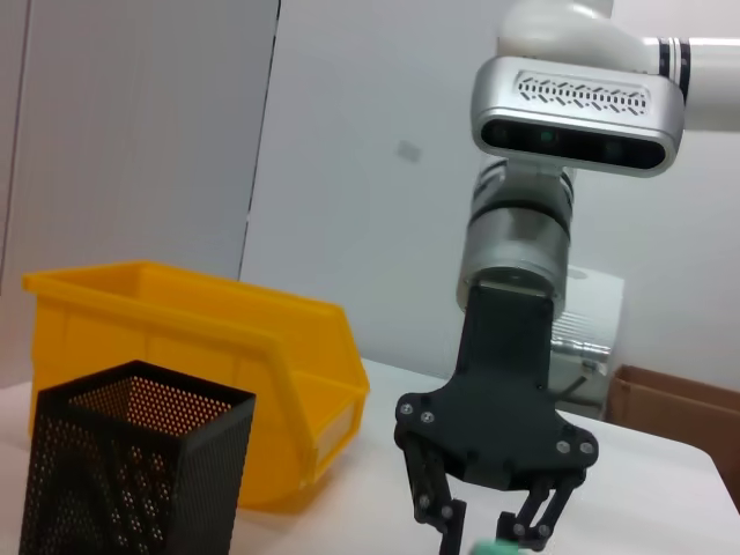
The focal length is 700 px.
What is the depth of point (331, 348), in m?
0.56
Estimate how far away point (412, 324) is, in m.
0.91
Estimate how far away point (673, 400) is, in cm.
248.9
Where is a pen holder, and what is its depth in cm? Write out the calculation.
Position in the image: (128, 474)
Edge pixels: (30, 452), (242, 477)
Apparent span = sqrt((242 - 30)^2 + (477 - 452)^2) = 213 px
Real span ≈ 9.8 cm
Depth = focal length * real span / apparent span = 700 * 9.8 / 213 = 32.2 cm
